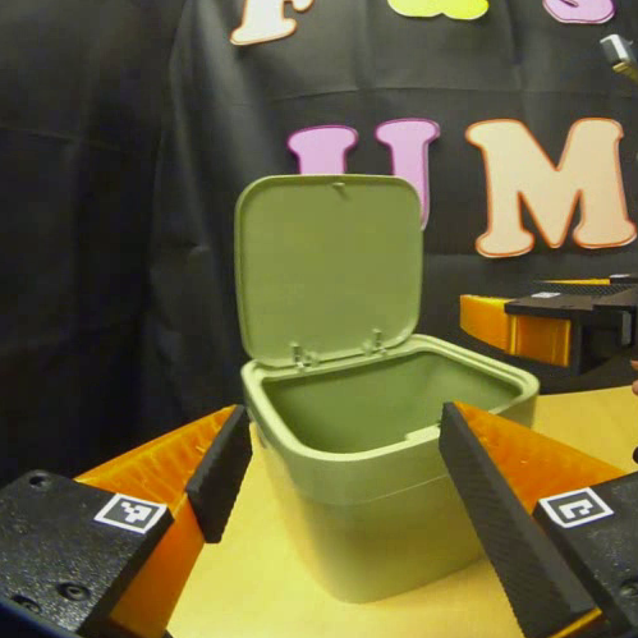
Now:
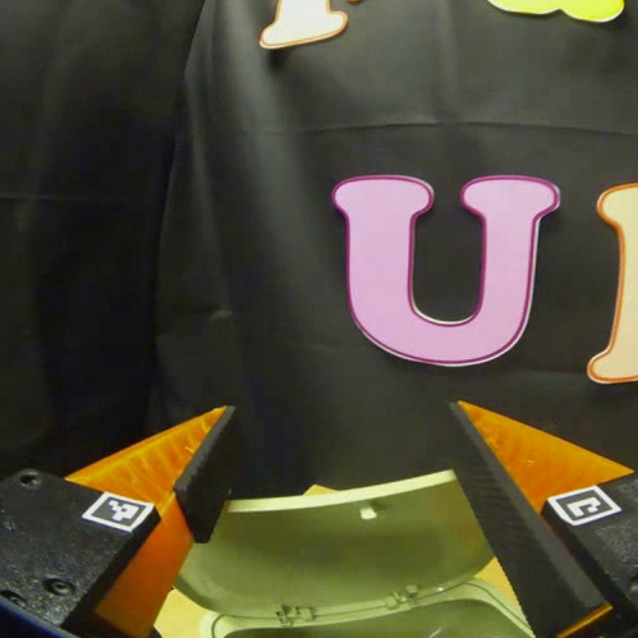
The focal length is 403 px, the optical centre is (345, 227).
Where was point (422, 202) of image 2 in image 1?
[350, 140]
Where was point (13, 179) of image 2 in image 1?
[64, 126]
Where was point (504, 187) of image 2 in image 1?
[403, 126]
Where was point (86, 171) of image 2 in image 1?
[109, 128]
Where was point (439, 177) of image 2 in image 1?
[360, 123]
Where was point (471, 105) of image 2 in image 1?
[379, 79]
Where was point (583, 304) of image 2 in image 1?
[467, 202]
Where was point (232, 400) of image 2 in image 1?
[214, 314]
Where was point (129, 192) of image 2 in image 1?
[136, 147]
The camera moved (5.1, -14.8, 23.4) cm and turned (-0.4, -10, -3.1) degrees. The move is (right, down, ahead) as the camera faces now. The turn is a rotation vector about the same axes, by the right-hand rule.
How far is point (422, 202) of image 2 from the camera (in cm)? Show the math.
In image 1: (350, 140)
Lens distortion: too large to triangulate
Depth ≈ 48.5 cm
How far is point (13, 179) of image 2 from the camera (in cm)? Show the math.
In image 1: (64, 126)
Lens distortion: too large to triangulate
Depth ≈ 36.6 cm
